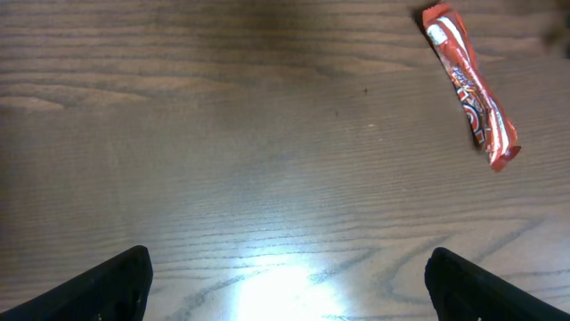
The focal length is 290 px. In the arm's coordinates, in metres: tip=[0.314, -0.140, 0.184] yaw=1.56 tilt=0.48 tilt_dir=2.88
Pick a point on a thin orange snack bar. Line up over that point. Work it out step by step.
Thin orange snack bar: at (492, 126)
Where the gripper would land: (260, 197)
Error right in the picture ≈ 0.249 m
Error up in the picture ≈ 0.077 m
Picture right, in the arm's axes = (cos(yaw), sin(yaw)) = (cos(1.56), sin(1.56)) = (0.011, 1.000)
Picture up, in the arm's axes = (-sin(yaw), cos(yaw)) = (-1.000, 0.011)
Move = error right × picture right + error up × picture up = 0.249 × (0.011, 1.000) + 0.077 × (-1.000, 0.011) = (-0.074, 0.250) m
Goal = tip + move = (0.314, -0.140) + (-0.074, 0.250) = (0.240, 0.110) m
Distance to move = √((-0.074)² + 0.250²) = 0.261 m
Already lined up (within 0.02 m)? 0.261 ≥ 0.02, so no
